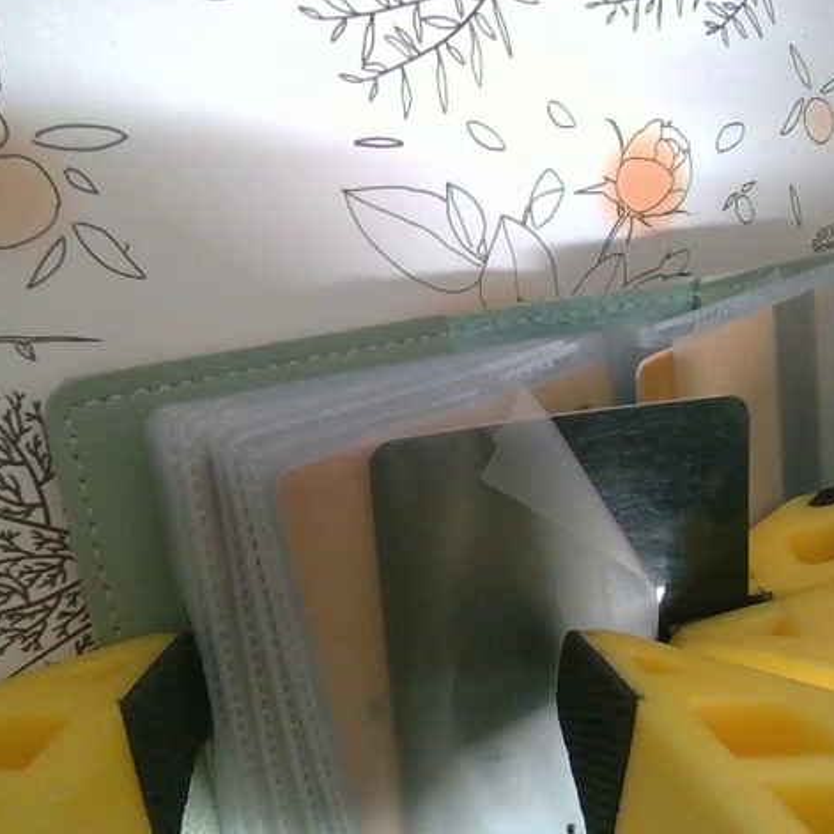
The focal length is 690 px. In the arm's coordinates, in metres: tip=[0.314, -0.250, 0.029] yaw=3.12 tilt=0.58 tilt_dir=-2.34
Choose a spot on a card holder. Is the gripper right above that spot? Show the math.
Card holder: pixel (114, 498)
Going straight down, the gripper lands at: (380, 662)
Gap right in the image ≈ -0.033 m
Gap up in the image ≈ 0.023 m
Image right, in the arm's axes = (cos(yaw), sin(yaw)) = (cos(3.12), sin(3.12)) = (-1.000, 0.022)
Image up, in the arm's axes = (-sin(yaw), cos(yaw)) = (-0.022, -1.000)
Move = gap right × image right + gap up × image up = -0.033 × (-1.000, 0.022) + 0.023 × (-0.022, -1.000) = (0.032, -0.024) m
Goal = tip + move = (0.314, -0.250) + (0.032, -0.024) = (0.346, -0.274) m
Distance to move = √(0.032² + (-0.024)²) = 0.040 m
Lined up (within 0.02 m)? 0.040 ≥ 0.02, so no
